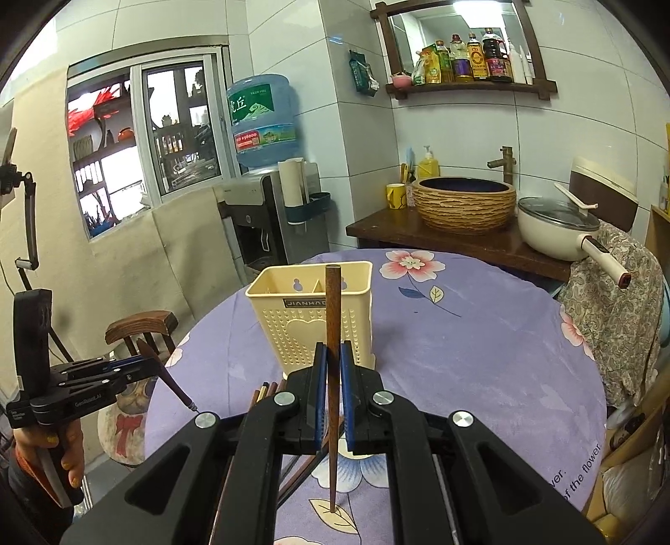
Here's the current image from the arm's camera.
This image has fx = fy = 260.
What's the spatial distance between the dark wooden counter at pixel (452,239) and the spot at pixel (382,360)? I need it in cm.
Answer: 52
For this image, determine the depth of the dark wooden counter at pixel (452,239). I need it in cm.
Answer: 72
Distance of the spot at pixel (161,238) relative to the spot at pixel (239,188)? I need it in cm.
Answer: 39
